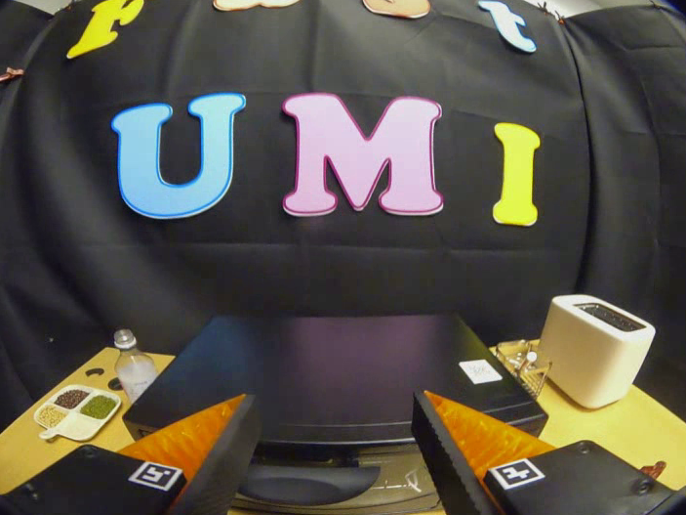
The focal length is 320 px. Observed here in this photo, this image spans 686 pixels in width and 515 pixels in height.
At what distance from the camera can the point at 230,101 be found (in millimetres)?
613

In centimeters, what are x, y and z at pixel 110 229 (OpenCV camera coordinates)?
(-55.7, -8.4, 62.0)

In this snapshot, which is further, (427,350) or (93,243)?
(93,243)

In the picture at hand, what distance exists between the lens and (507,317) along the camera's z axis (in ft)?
2.542

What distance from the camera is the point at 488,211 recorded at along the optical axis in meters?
0.718

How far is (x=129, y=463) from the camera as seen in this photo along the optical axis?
0.058m

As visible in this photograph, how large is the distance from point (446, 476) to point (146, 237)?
0.758 m

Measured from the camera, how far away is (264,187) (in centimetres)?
65.8

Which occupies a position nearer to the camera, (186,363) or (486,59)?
(186,363)

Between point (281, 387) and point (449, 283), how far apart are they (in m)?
0.591

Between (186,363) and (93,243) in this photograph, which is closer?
(186,363)

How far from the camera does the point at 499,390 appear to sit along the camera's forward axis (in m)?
0.216

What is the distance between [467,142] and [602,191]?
0.506m

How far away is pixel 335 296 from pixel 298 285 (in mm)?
88

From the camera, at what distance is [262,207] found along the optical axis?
0.665 meters

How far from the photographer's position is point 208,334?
31.9cm

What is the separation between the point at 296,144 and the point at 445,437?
0.672 metres

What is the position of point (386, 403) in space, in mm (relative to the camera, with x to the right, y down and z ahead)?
(33, 123, 213)

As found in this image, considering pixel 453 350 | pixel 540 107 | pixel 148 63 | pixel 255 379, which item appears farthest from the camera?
pixel 540 107

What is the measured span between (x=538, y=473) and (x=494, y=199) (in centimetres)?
76.8

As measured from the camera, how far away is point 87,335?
62.4 centimetres

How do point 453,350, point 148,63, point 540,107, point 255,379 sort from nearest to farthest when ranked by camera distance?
point 255,379 → point 453,350 → point 148,63 → point 540,107

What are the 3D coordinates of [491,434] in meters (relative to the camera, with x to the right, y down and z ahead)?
(0.055, 0.074, 0.091)
